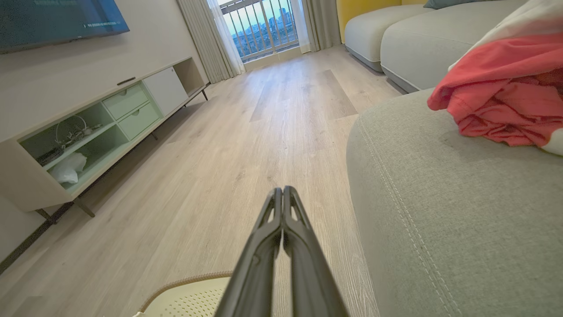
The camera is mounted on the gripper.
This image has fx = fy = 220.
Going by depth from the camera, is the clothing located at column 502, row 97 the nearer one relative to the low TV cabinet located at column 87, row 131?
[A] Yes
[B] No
[A]
